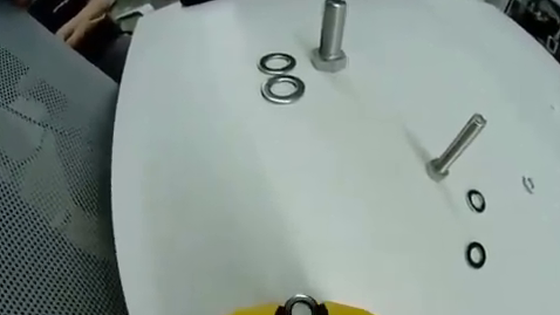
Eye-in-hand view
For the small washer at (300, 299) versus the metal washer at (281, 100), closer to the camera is the small washer.
